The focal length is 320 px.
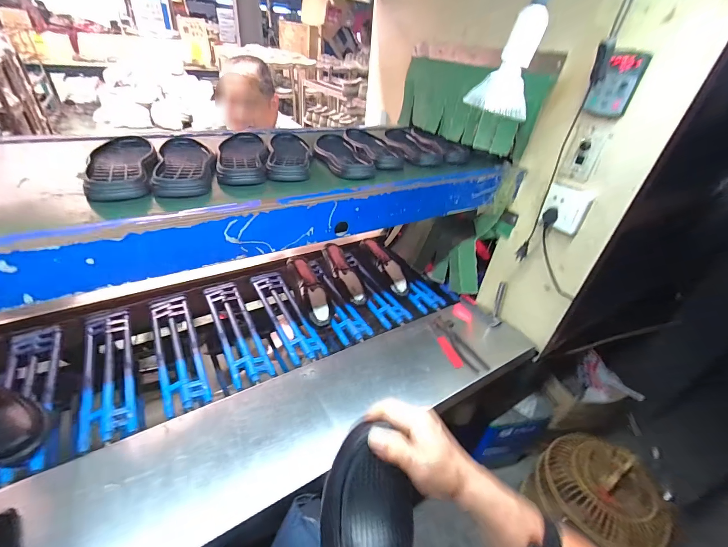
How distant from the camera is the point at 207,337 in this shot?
1.128m

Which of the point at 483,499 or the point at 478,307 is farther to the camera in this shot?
the point at 478,307

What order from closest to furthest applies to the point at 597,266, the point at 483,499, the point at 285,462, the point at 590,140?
1. the point at 483,499
2. the point at 285,462
3. the point at 590,140
4. the point at 597,266

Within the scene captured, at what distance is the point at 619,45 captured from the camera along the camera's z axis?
1.978 feet

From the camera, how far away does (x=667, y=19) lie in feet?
1.754

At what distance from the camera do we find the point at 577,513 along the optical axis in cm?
101.3

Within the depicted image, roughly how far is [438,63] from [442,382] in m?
0.893

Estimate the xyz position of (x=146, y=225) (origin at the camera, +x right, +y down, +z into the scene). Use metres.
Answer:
(-0.275, -0.060, 0.411)

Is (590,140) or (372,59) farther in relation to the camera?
(372,59)

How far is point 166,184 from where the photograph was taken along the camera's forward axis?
1.662 feet

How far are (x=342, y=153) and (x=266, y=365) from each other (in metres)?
0.552

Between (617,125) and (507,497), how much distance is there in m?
0.691

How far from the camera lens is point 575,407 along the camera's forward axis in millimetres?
1263

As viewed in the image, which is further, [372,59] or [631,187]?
[372,59]

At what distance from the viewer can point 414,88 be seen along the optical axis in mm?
1056

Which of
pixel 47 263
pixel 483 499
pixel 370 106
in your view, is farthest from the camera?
pixel 370 106

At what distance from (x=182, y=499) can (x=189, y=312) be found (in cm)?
49.9

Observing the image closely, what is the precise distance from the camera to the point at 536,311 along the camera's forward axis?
90.1cm

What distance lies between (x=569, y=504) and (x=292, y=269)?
1157 millimetres

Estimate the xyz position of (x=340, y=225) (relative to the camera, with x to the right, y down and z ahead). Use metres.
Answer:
(-0.042, -0.084, 0.574)

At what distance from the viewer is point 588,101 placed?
65.0 centimetres

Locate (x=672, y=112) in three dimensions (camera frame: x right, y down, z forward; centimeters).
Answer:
(53.9, -28.0, 56.6)

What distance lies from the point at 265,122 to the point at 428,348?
97.9 cm
